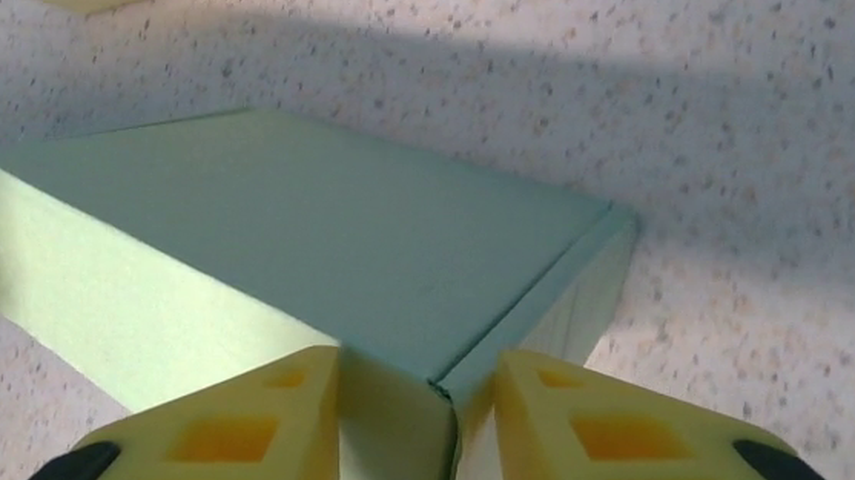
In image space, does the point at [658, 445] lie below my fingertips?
Yes
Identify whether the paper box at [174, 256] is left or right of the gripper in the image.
Left
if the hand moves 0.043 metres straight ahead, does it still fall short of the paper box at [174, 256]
No
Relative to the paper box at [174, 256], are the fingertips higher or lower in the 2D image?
Lower
